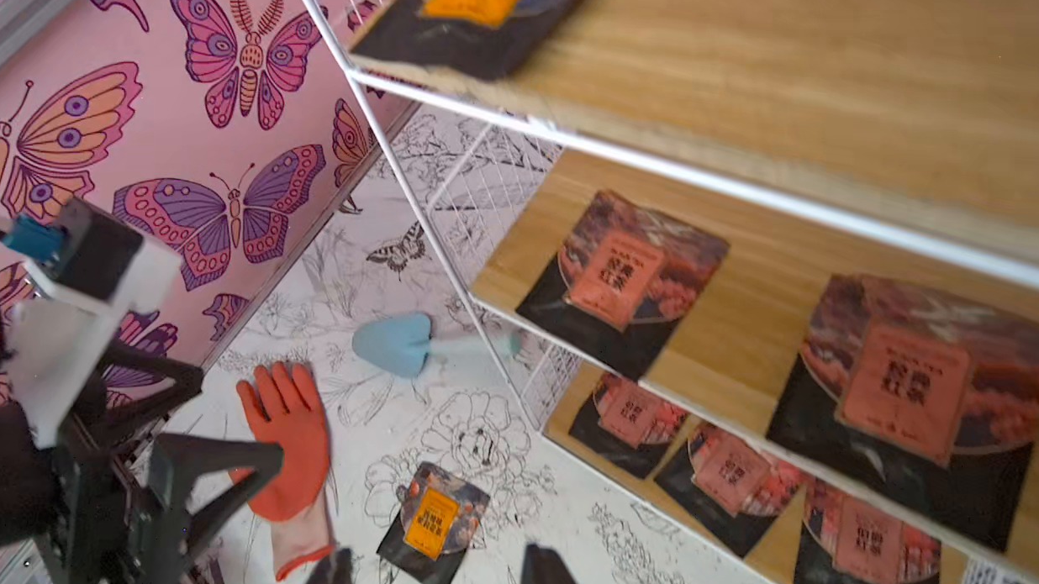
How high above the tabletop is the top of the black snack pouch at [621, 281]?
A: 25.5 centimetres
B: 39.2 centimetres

A

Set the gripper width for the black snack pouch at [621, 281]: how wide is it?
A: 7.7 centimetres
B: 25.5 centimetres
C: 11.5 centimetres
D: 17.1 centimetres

A

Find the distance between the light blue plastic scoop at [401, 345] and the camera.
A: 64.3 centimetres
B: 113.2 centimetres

A

